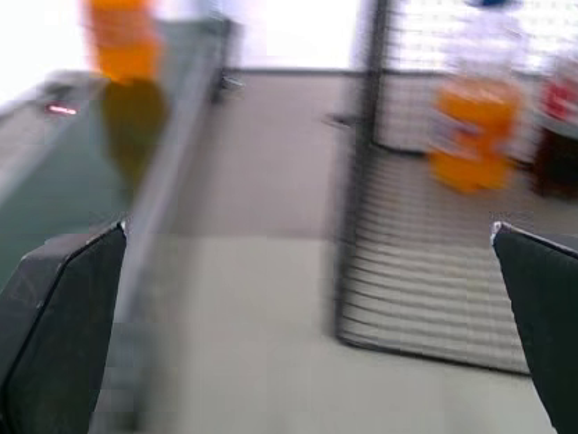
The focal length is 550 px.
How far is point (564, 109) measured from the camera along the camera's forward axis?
39.6cm

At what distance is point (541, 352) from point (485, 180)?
0.37m

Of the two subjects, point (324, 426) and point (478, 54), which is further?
point (478, 54)

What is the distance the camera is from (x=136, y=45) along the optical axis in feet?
1.64

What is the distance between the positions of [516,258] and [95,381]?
0.245 feet

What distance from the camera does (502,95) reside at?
1.333 ft

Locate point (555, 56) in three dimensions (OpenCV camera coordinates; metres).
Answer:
(0.195, -0.118, 0.409)

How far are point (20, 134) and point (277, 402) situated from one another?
0.37m

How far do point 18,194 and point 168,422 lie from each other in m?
0.16

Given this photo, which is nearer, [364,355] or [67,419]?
[67,419]

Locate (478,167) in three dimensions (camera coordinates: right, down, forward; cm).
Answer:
(14.8, -3.9, 43.7)

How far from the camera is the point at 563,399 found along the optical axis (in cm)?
8.3

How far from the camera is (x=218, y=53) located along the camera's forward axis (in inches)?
24.30

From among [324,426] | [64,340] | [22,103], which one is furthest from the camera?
[22,103]

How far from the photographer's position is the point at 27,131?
0.50 m

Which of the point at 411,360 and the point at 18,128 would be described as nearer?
the point at 411,360

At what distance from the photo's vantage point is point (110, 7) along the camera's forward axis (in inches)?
18.69

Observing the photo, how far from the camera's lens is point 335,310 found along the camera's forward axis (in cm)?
33.2

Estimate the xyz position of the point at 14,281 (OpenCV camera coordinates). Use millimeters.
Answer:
(-36, 9, 71)

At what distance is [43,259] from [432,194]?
0.41 m

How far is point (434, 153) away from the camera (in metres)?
0.45

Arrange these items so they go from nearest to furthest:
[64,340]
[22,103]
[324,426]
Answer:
[64,340] → [324,426] → [22,103]
